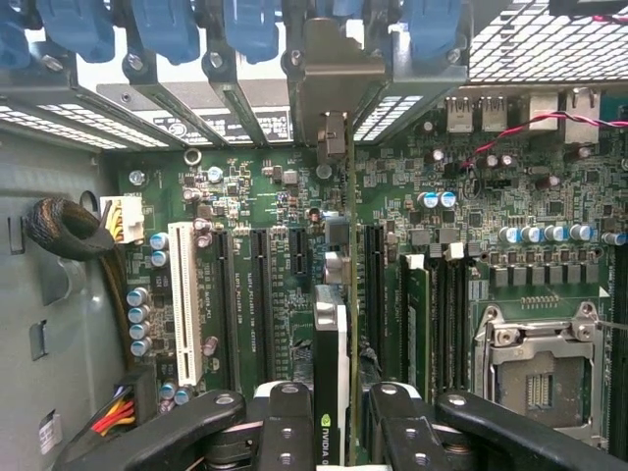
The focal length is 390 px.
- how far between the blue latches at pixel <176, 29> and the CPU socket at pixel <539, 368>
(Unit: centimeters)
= 24.1
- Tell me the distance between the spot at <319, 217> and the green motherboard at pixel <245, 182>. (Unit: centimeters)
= 4.4
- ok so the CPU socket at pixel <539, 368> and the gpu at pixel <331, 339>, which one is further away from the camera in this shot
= CPU socket
